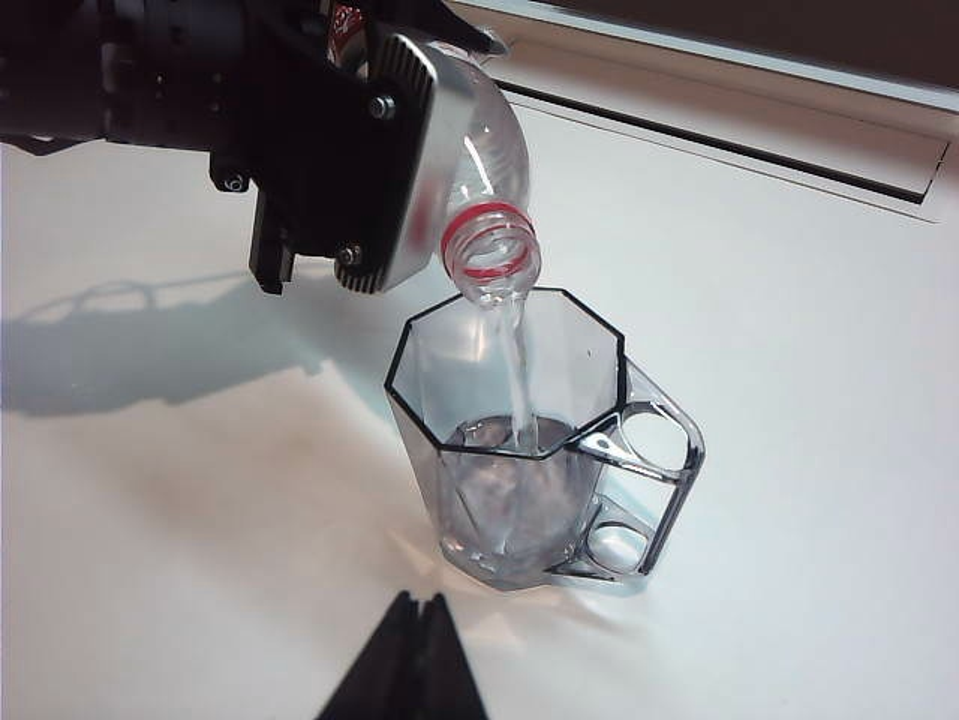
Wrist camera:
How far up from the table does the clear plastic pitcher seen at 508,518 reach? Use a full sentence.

The clear plastic pitcher seen at 508,518 stands 10.0 cm high.

